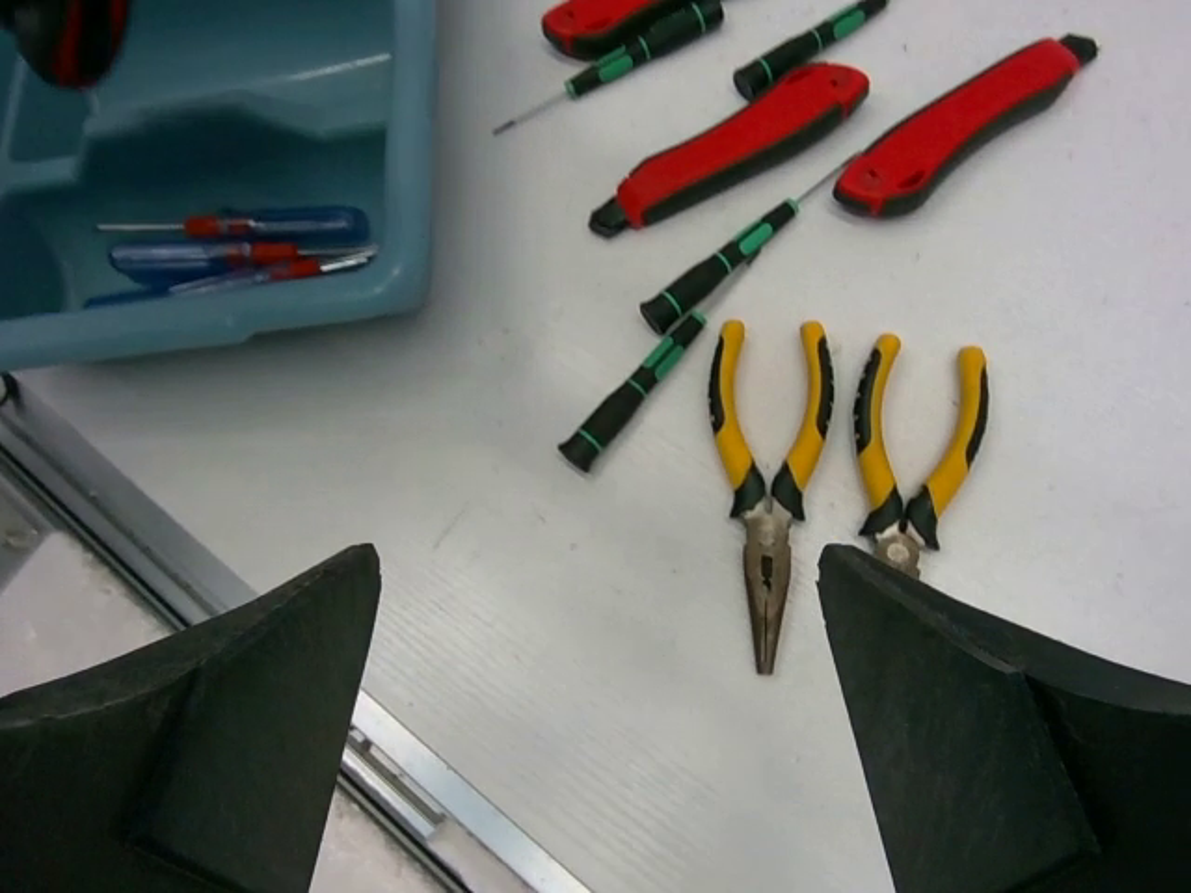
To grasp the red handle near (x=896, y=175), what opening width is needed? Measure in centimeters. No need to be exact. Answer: Approx. 3 cm
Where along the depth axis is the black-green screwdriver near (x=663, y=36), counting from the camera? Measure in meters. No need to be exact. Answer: Approx. 0.41 m
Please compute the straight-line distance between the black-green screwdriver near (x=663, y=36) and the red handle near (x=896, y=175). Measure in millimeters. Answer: Approx. 160 mm
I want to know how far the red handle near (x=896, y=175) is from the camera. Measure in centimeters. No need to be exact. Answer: Approx. 36 cm
